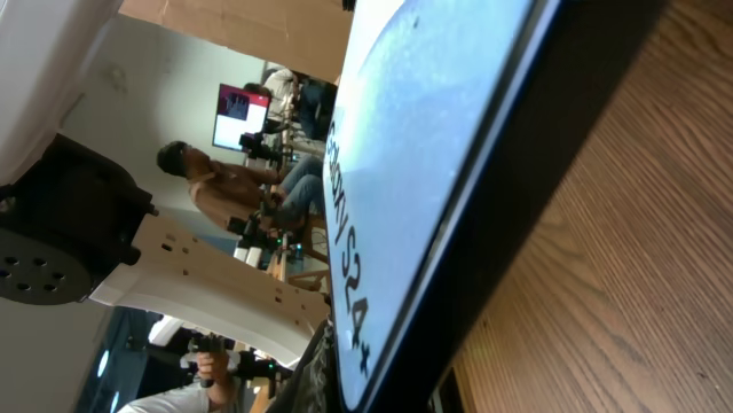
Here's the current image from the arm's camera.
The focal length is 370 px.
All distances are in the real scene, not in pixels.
The distance separating the spot at (139, 110) and the spot at (320, 375) is roughly 4.01m.
The spot at (560, 345) is at a depth of 0.30m.
Judging by eye, the spot at (320, 375) is 0.06m from the camera.
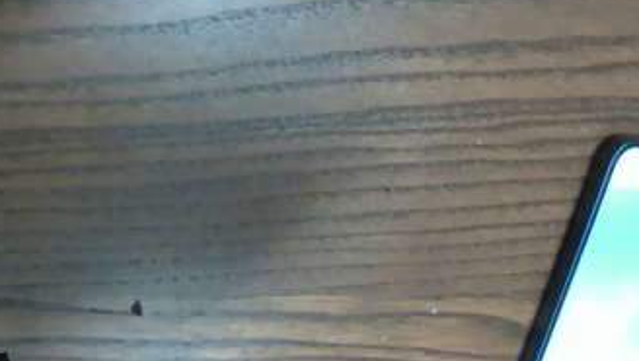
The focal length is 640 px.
The distance separating the spot at (517, 194) and the spot at (121, 100) is roughly 0.13m.
The spot at (201, 358) is at a depth of 0.19m.
Judging by eye, the spot at (517, 194) is 0.21m from the camera.
